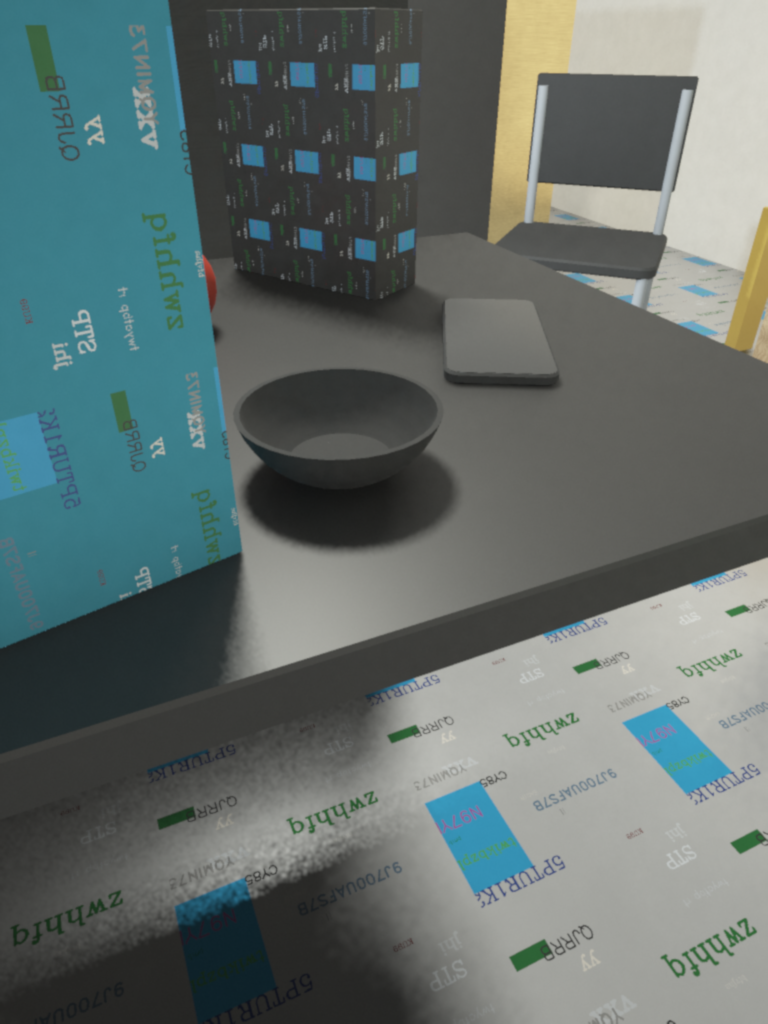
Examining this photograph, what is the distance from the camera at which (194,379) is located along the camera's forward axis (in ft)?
0.861

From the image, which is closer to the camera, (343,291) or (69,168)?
(69,168)

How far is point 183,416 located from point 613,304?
45.3cm

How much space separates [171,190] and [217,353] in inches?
11.23

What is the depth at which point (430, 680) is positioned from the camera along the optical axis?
1.250 metres

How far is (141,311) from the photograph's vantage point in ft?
0.785

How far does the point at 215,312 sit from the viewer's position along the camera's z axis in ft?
1.907

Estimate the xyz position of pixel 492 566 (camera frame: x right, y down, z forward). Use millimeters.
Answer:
(47, 24, 307)

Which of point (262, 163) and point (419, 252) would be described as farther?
point (419, 252)

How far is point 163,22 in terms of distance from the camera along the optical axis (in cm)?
20.5

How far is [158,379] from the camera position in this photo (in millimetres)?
254

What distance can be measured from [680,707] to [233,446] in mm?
1063

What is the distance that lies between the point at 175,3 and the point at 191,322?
0.704 metres

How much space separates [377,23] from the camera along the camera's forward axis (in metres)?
0.499

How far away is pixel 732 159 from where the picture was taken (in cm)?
331.4

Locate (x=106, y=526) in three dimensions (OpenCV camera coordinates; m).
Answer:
(-0.105, 0.005, 0.268)

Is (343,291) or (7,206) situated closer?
(7,206)
